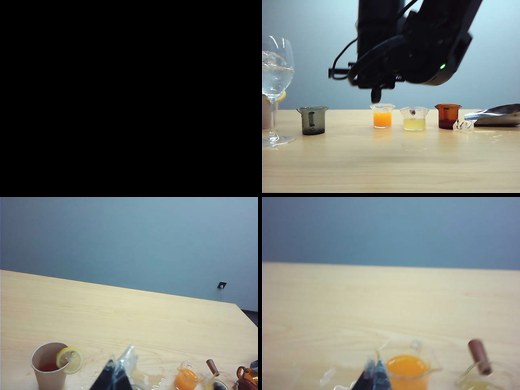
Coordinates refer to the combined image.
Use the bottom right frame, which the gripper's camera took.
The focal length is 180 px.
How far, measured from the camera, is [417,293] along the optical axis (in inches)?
18.39

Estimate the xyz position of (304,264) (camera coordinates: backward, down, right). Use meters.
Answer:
(-0.685, -0.105, -0.330)

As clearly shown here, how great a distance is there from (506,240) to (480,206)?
0.13 meters

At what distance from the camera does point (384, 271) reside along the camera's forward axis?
609 mm

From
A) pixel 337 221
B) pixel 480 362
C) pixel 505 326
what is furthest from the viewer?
pixel 337 221

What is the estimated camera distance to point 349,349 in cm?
28.8

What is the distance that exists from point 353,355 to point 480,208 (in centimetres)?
51.0

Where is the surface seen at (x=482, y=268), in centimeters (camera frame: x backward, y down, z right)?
(-59.8, -8.1, 28.9)

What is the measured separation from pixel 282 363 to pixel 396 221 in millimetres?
470

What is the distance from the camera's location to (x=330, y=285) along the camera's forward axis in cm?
51.2

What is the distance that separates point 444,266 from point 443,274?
5.1 cm

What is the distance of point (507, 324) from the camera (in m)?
0.34

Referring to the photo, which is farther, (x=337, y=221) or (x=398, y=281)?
(x=337, y=221)

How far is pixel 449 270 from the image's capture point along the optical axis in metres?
0.61

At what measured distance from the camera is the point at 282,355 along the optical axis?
27.8 cm

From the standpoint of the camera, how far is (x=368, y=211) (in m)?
0.56

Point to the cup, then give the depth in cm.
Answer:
[409, 370], 20.1 cm

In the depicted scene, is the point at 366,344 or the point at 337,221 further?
the point at 337,221
